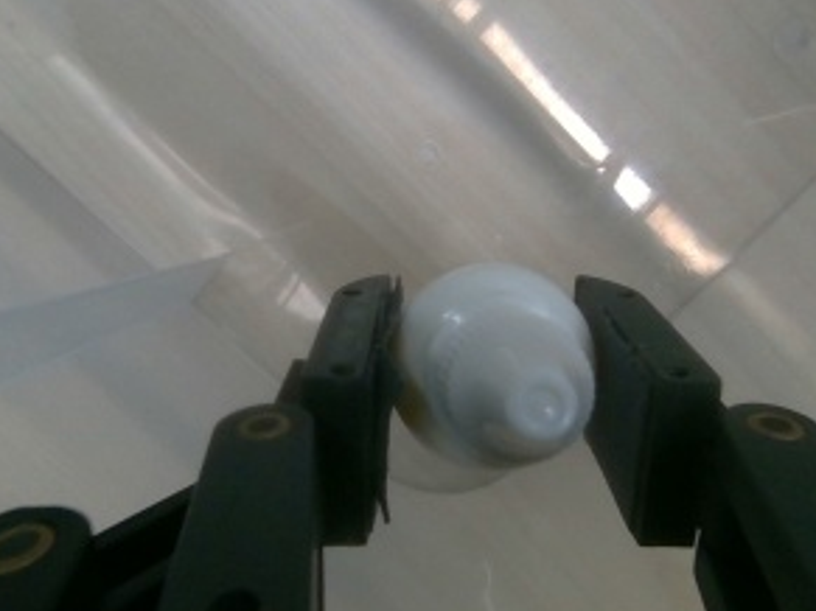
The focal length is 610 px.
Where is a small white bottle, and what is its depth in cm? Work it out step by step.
Position in the image: (494, 337)
Opposite edges: (402, 376), (593, 376)
Span in pixels = 593 − 402 = 191 px
True span ≈ 2.7 cm
Depth = focal length × true span / span in pixels = 610 × 2.7 / 191 = 8.6 cm
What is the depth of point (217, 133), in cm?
15.2
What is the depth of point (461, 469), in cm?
16.9
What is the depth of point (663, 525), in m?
0.08
